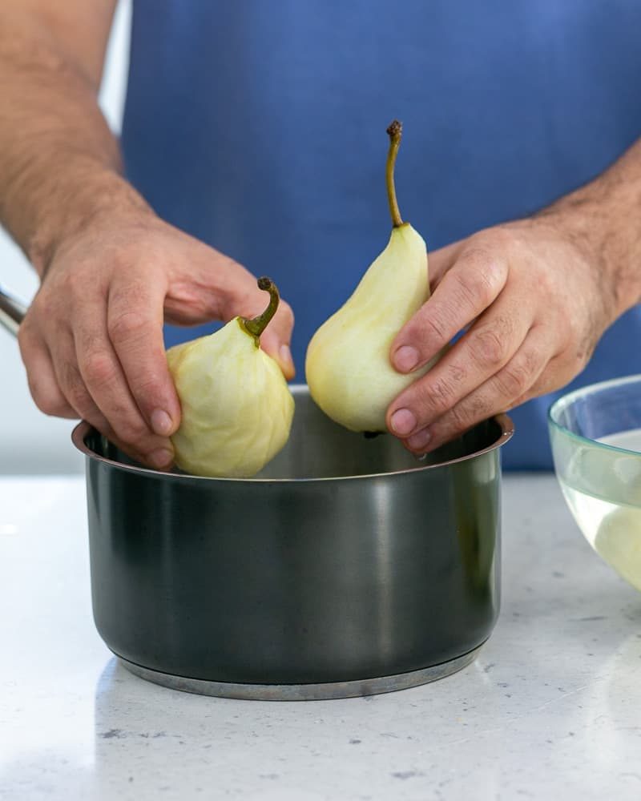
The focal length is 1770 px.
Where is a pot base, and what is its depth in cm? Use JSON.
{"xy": [304, 689], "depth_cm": 74.8}
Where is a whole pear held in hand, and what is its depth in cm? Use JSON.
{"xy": [370, 327], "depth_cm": 76.9}
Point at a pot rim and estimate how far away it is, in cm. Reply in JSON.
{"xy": [90, 454], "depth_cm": 75.7}
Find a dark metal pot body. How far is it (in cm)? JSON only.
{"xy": [298, 557], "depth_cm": 71.5}
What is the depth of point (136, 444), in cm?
79.1
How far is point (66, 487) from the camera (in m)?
1.070
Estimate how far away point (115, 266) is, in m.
0.831
